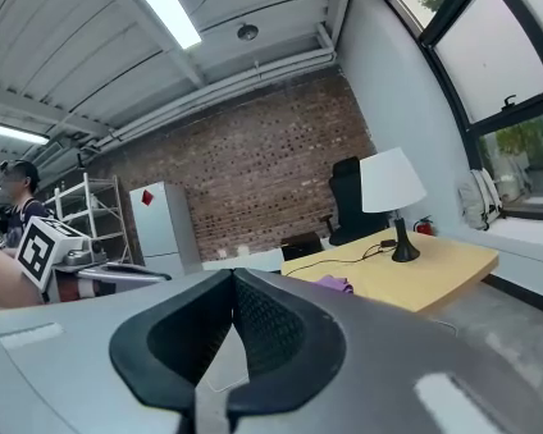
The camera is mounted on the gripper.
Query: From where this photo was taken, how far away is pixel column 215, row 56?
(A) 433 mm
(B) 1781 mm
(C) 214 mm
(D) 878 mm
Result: (B) 1781 mm
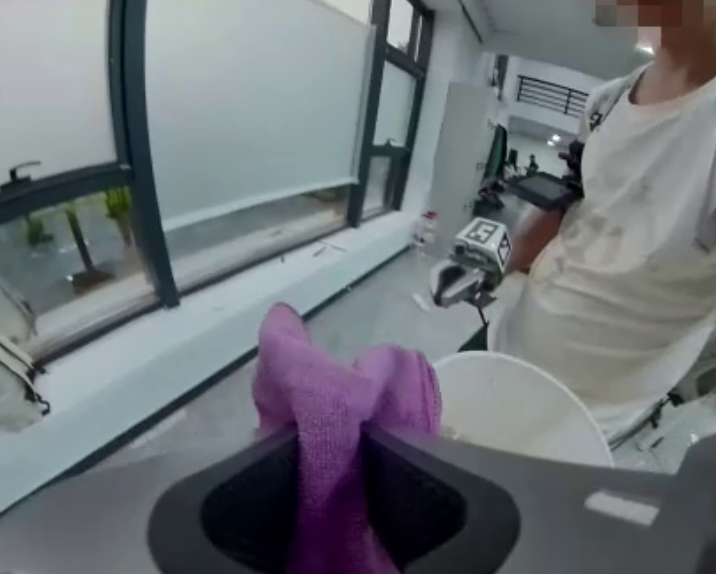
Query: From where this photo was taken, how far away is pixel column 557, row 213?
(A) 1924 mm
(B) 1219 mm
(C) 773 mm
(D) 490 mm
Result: (D) 490 mm
